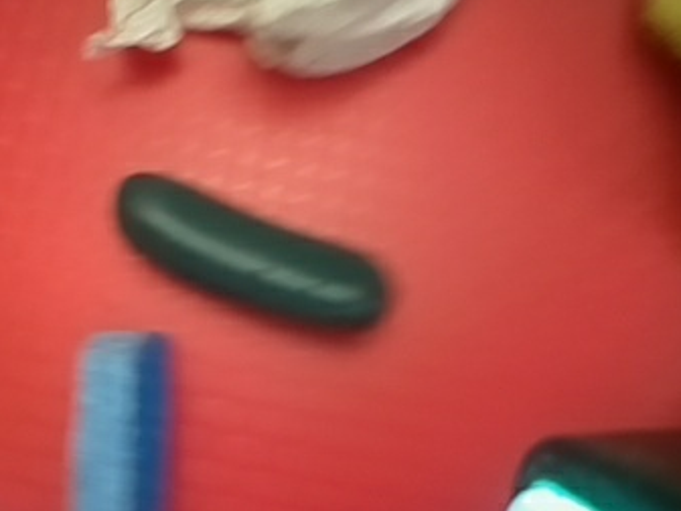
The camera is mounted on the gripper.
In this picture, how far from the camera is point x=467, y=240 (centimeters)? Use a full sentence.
In camera coordinates, point x=467, y=240 has a depth of 19.1 cm.
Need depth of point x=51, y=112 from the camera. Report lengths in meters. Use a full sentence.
The camera is separated from point x=51, y=112 by 0.189 m.
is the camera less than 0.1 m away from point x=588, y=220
nope
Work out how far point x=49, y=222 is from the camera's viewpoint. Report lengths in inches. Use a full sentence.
The camera sees point x=49, y=222 at a depth of 7.2 in.
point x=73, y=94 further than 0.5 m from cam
nope
